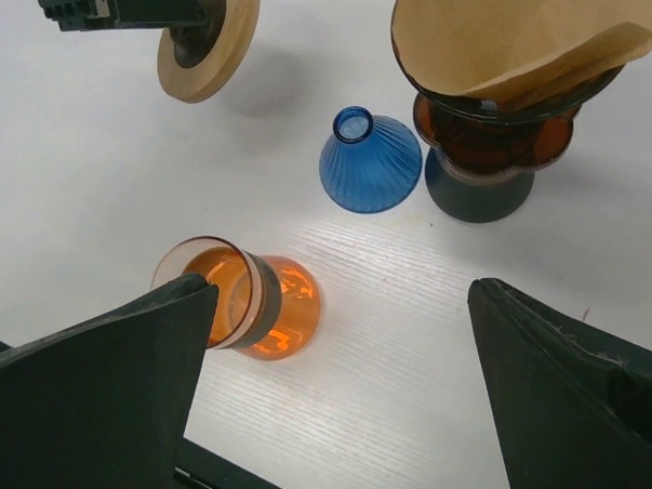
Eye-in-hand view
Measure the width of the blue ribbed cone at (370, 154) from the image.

about 9.3 centimeters

